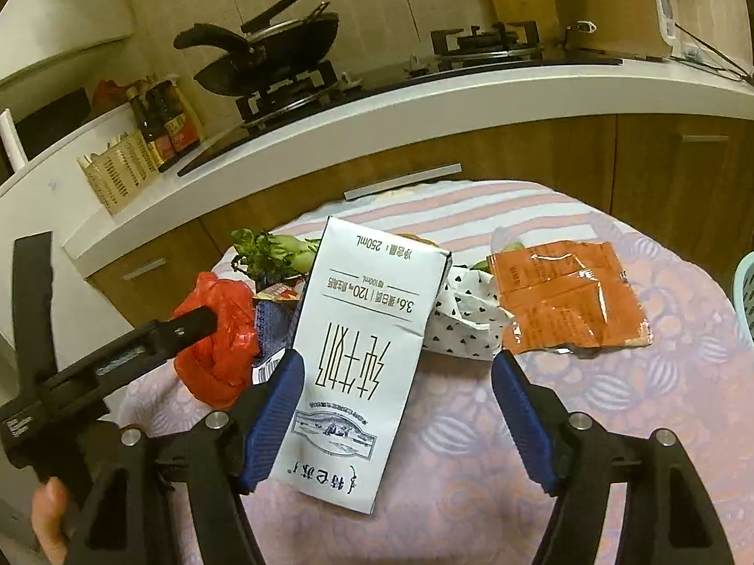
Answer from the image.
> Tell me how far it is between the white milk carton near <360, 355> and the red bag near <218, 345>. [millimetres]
103 millimetres
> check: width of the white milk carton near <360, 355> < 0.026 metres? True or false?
false
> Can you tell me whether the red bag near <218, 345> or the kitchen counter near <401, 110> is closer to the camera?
the red bag
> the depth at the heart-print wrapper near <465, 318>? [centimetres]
17.0 centimetres
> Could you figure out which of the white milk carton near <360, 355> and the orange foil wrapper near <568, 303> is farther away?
the orange foil wrapper
